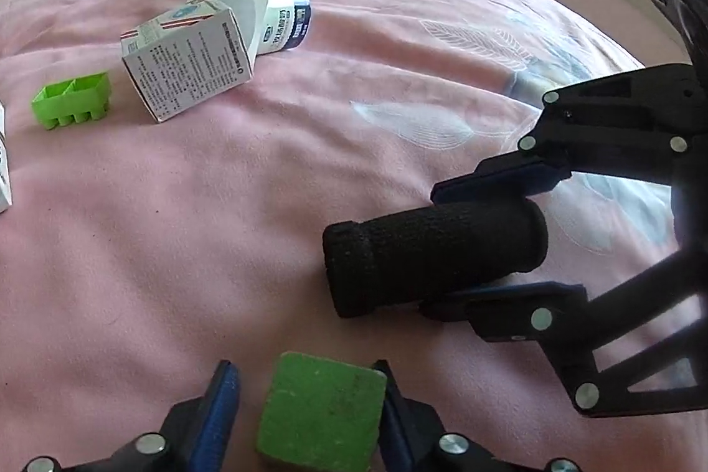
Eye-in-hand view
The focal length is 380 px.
Input: How wide does the hand have to open to take the green cube at (x=320, y=416) (centimetres)? Just the number.
Output: 2.9
Input: The green cube at (x=320, y=416) or the pink bedspread at (x=147, y=254): which one is farther away from the camera?
Output: pink bedspread
Input: Judging from the image, how far is the pink bedspread at (x=147, y=254) from the green cube at (x=320, y=416) (centimetres)? Just the number.
Output: 9.1
